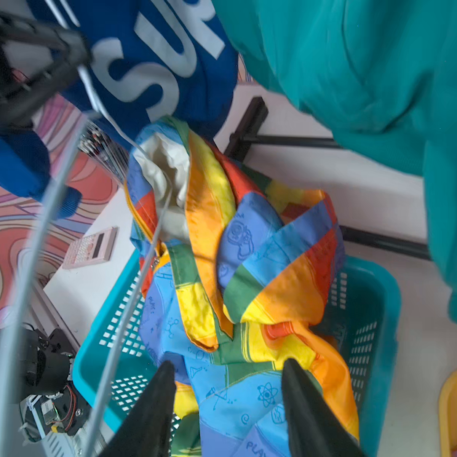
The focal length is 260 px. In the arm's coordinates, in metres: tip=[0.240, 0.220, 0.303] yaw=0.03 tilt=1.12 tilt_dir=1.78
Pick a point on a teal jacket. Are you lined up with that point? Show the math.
Teal jacket: pixel (367, 61)
Spot straight below the gripper: (311, 411)
Offset right in the picture ≈ 0.089 m
Offset up in the picture ≈ 0.144 m
Picture right, in the arm's axes = (cos(yaw), sin(yaw)) = (cos(0.03), sin(0.03)) = (1.000, 0.030)
Picture up, in the arm's axes = (-sin(yaw), cos(yaw)) = (-0.030, 1.000)
Move = offset right × picture right + offset up × picture up = 0.089 × (1.000, 0.030) + 0.144 × (-0.030, 1.000) = (0.085, 0.147) m
Target = tip + move = (0.240, 0.220) + (0.085, 0.147) = (0.325, 0.367) m
Distance to move = √(0.085² + 0.147²) = 0.170 m
Lined up (within 0.02 m)? 0.170 ≥ 0.02, so no
